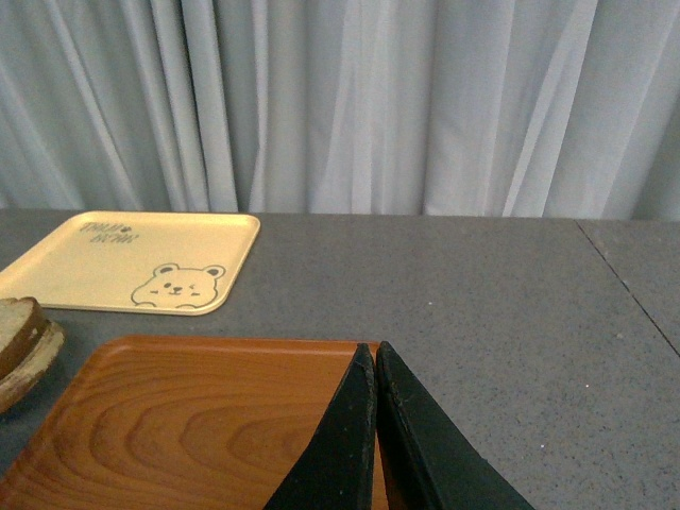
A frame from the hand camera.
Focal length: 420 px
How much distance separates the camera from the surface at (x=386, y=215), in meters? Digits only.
0.700

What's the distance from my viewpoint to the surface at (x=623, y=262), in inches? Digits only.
22.7

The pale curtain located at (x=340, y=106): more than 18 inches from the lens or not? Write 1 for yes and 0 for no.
1

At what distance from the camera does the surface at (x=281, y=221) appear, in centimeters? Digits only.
68.5

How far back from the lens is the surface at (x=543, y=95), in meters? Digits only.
0.540

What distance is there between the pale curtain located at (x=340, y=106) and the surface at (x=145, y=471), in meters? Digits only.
0.487

